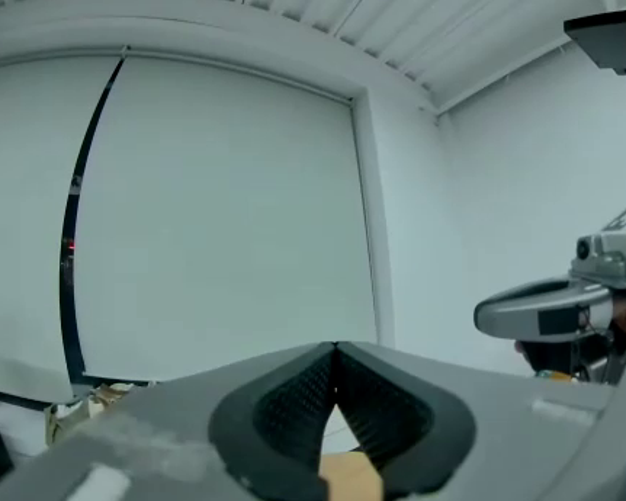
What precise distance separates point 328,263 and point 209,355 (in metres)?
0.823

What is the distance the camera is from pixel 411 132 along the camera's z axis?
157.0 cm

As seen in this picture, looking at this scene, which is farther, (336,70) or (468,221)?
(468,221)

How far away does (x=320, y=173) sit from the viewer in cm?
135.9

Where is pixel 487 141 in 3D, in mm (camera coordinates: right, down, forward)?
(1511, -918, 1425)

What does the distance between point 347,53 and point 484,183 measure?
156.9cm

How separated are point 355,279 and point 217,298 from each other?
2.674ft

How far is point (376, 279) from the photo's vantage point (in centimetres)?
139.6

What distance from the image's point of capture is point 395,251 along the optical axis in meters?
1.315

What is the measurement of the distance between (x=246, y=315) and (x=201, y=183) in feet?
2.415

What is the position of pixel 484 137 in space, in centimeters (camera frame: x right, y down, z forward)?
(150.3, -96.8, 144.1)

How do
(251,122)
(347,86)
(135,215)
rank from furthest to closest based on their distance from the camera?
(347,86) > (251,122) > (135,215)

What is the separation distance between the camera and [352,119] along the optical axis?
152.5 cm

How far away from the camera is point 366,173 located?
145.7cm

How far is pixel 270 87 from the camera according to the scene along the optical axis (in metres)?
1.272

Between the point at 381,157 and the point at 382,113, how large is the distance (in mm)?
433

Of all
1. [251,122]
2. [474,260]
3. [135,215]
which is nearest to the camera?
[135,215]

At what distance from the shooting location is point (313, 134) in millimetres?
1366

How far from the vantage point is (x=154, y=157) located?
975mm

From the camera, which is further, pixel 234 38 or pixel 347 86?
pixel 347 86

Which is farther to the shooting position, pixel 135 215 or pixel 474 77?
pixel 474 77

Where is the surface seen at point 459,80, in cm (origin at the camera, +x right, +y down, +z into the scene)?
(134.6, -154.3, 140.6)

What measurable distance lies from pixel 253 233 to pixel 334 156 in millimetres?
778
